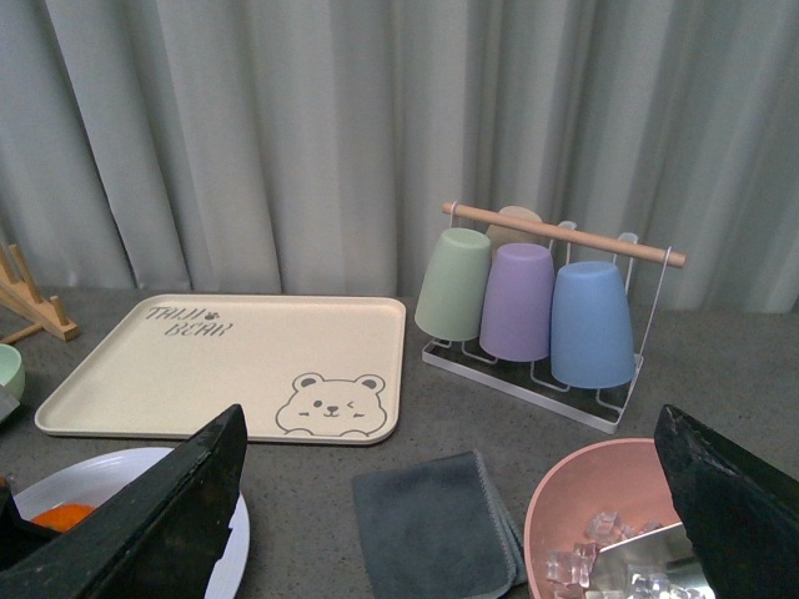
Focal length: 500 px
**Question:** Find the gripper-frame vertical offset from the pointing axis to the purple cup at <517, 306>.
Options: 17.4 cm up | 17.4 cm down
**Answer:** 17.4 cm down

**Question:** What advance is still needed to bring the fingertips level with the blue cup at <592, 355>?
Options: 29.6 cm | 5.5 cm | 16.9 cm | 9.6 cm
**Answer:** 29.6 cm

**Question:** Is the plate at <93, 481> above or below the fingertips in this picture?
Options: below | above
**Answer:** below

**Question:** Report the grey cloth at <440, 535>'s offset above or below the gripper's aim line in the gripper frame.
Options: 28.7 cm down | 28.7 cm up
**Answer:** 28.7 cm down

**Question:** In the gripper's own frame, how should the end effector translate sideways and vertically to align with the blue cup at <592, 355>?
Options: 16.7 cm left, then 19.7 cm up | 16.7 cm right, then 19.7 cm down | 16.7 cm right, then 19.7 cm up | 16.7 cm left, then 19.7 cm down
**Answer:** 16.7 cm right, then 19.7 cm down

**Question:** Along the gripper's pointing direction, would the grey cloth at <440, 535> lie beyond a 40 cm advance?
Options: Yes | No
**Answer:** No

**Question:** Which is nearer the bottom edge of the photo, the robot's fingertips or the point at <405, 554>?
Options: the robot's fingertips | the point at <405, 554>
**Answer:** the point at <405, 554>

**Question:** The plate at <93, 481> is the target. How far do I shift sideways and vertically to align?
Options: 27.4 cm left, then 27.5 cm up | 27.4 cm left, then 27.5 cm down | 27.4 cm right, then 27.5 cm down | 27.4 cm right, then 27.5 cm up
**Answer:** 27.4 cm left, then 27.5 cm down

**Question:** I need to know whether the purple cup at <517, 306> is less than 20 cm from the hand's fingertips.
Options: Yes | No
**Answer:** No

